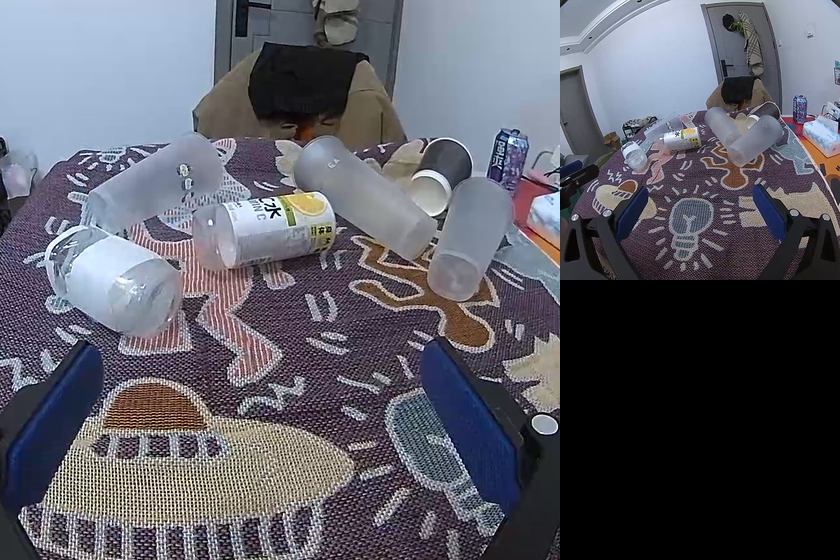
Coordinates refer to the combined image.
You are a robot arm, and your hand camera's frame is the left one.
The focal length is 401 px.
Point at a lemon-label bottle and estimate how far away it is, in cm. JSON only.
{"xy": [267, 231], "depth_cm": 36.4}
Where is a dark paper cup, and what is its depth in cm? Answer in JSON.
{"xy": [443, 172], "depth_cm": 50.4}
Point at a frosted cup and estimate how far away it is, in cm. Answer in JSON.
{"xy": [469, 237], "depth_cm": 36.0}
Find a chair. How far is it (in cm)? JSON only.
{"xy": [230, 109], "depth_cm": 111.9}
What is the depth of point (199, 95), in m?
1.747
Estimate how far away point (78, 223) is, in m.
0.441
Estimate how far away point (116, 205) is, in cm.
41.8
